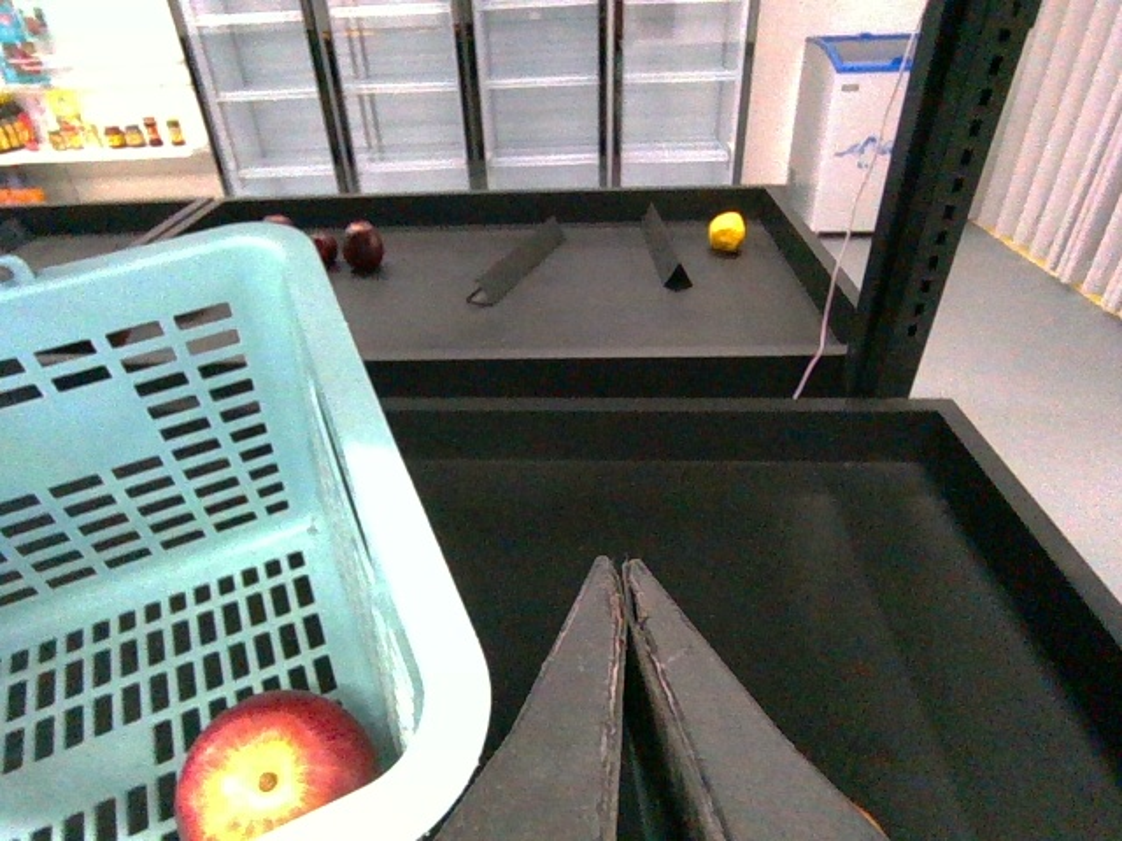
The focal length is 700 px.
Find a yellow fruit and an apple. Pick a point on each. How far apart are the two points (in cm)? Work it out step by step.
Yellow fruit: pixel (726, 230), depth ≈ 129.9 cm
Apple: pixel (267, 764), depth ≈ 27.1 cm
Offset in the image plane ≈ 65.6 cm
Depth offset = 129.9 - 27.1 = 102.8 cm
Total distance = sqrt(offset in the image plane^2 + depth offset^2) = sqrt(65.6^2 + 102.8^2) = 121.9 cm
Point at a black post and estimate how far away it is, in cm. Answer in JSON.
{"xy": [921, 195], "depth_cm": 66.7}
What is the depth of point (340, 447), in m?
0.244
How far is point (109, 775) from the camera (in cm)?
33.5
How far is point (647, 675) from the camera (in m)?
0.078
